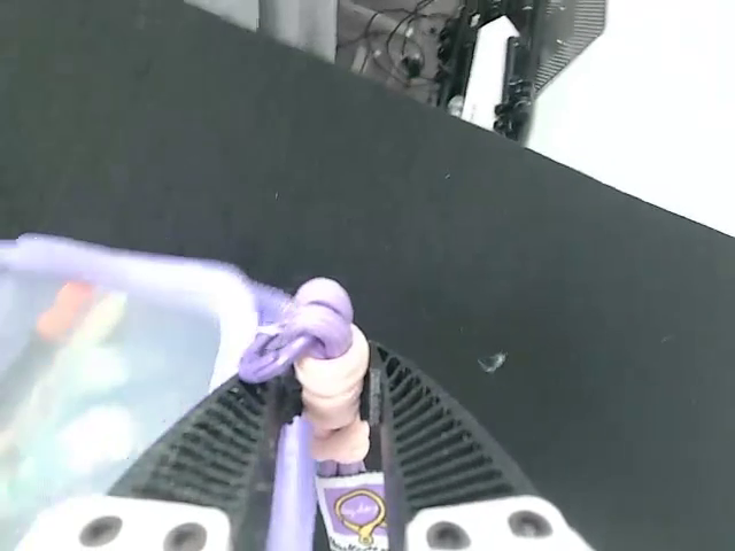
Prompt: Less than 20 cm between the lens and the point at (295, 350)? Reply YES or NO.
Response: YES

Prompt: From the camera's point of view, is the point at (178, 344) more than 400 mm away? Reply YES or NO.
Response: NO

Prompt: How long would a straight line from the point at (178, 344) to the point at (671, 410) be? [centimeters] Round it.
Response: 34

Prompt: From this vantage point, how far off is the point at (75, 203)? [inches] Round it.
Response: 12

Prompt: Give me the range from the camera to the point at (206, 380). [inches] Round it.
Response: 12

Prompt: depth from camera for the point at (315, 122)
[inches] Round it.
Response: 14

